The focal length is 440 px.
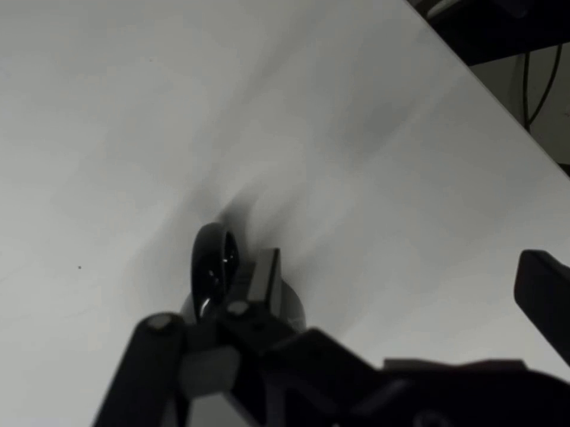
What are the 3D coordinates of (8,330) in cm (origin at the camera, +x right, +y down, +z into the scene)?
(-17.3, 7.4, 28.8)

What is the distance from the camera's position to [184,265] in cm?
27.7

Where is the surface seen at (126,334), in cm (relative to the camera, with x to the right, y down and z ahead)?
(-10.1, 7.8, 28.9)

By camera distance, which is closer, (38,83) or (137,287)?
(38,83)

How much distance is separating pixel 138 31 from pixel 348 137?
130 mm

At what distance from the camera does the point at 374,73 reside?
0.814 feet

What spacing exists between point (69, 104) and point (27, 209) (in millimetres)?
68

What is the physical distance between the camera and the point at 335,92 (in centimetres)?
25.1

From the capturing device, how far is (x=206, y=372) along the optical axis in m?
0.11

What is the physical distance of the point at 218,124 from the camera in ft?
0.84

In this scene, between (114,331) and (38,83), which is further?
(114,331)

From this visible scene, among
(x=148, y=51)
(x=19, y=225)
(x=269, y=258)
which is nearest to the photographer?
(x=269, y=258)

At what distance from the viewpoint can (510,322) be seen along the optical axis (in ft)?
0.94

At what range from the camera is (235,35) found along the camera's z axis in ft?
0.80

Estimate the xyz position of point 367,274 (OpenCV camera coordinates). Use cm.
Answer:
(5.3, 4.0, 27.8)

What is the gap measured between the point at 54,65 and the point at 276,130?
4.94 inches

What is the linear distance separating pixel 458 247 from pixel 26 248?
26.7 cm

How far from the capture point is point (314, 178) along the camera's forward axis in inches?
10.37

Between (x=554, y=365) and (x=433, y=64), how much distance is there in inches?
8.89

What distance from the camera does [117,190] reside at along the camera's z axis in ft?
0.87

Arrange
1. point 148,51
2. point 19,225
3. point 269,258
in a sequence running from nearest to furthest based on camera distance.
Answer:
point 269,258 → point 148,51 → point 19,225

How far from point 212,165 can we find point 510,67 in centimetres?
86.2

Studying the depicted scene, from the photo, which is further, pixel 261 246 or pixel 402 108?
pixel 261 246
